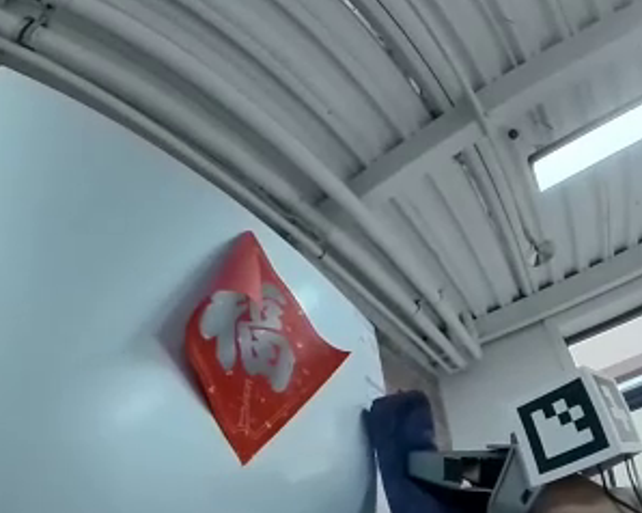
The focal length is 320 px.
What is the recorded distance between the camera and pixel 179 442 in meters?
0.14

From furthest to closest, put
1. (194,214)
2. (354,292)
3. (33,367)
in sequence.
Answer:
1. (354,292)
2. (194,214)
3. (33,367)

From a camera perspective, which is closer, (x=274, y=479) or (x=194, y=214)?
(x=274, y=479)

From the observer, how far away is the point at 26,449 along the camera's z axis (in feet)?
0.26

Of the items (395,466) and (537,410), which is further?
(395,466)

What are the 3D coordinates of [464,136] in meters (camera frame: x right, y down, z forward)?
(0.661, -0.569, 1.579)

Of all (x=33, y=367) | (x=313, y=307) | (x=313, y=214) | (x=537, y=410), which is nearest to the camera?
(x=33, y=367)

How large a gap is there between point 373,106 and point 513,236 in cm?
135.2

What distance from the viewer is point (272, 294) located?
27.5 centimetres

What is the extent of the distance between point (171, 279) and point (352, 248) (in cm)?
155.5

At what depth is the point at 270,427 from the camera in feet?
0.62

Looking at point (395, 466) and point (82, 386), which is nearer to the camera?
point (82, 386)

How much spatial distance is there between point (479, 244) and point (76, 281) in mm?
2550

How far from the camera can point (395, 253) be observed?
5.805ft

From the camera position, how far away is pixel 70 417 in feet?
0.34

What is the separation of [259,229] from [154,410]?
0.22 meters

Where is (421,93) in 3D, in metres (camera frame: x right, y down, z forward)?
(0.493, -0.795, 1.649)

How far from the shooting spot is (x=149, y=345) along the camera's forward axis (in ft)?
0.52

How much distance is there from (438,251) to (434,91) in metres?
1.07

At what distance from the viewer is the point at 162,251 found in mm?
209

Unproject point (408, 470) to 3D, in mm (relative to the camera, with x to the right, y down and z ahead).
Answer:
(95, 197, 273)

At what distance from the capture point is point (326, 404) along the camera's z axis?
272mm

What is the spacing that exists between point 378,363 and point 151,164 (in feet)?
1.17
